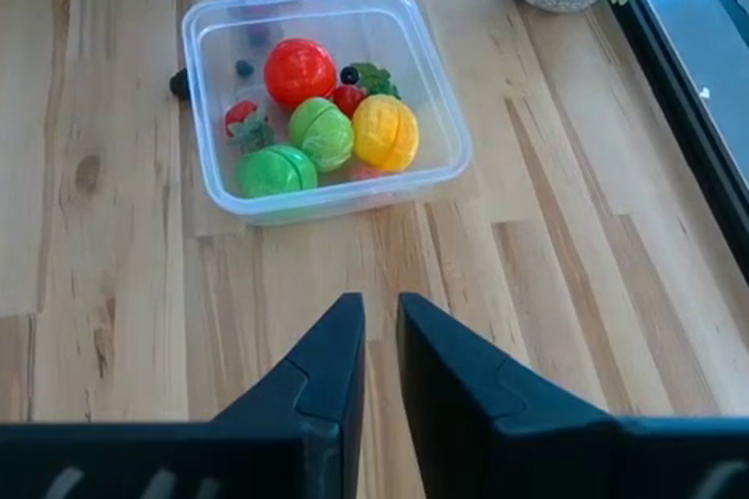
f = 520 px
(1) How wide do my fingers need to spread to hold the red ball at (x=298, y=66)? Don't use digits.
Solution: Five centimetres
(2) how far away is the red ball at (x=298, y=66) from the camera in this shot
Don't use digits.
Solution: Thirty-eight centimetres
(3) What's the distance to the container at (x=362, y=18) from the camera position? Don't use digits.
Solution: Forty-one centimetres
